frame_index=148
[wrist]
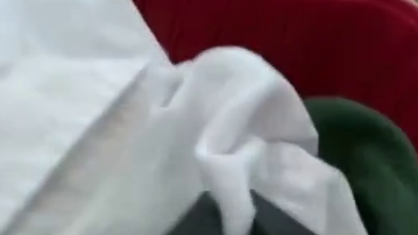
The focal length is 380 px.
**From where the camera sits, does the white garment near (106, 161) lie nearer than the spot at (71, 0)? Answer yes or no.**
yes

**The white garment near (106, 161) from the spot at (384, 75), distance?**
310 millimeters

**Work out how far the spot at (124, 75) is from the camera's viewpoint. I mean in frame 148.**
134 millimeters

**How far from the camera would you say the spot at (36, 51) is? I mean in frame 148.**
144 millimeters

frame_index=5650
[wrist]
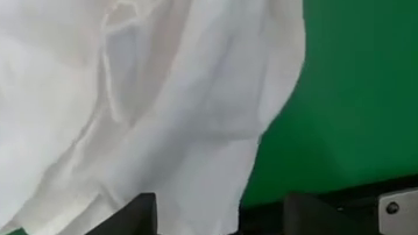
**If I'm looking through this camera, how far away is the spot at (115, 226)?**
78 millimeters

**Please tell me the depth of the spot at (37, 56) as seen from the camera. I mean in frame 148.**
143 millimeters

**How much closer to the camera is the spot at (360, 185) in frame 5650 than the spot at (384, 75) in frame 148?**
71 millimeters

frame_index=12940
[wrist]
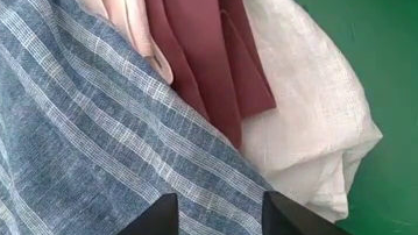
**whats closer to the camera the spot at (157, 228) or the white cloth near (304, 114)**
the spot at (157, 228)

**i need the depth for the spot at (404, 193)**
245 millimeters

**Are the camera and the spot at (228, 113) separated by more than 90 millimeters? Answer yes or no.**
yes

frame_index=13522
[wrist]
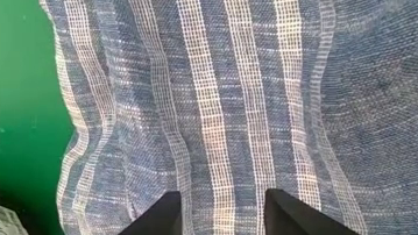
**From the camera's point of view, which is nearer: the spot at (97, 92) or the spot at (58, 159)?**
the spot at (97, 92)

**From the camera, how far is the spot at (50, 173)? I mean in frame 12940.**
194 millimeters

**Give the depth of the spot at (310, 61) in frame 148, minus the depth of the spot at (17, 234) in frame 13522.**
192 millimeters

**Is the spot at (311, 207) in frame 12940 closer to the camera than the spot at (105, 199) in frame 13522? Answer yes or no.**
no

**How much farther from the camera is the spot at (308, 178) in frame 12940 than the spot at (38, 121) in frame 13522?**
38 millimeters

